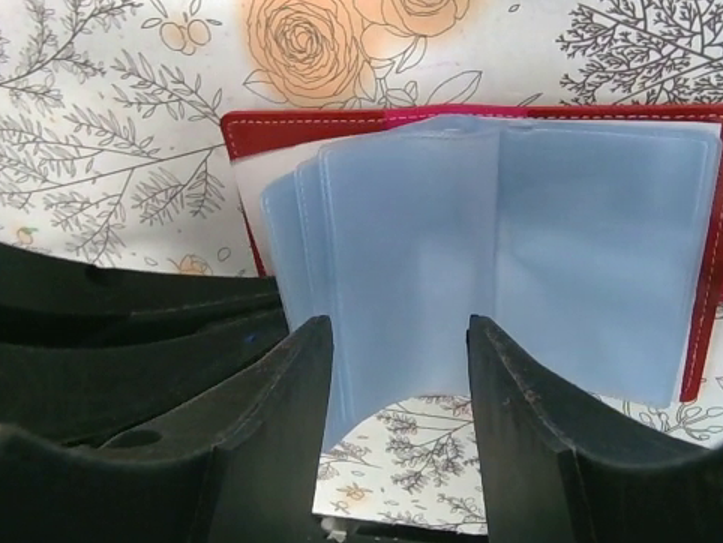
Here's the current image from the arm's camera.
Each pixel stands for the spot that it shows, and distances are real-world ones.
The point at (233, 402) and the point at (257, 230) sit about 136 mm from each other.
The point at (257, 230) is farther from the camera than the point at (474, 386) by 82 mm.
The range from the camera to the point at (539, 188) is 168 mm.
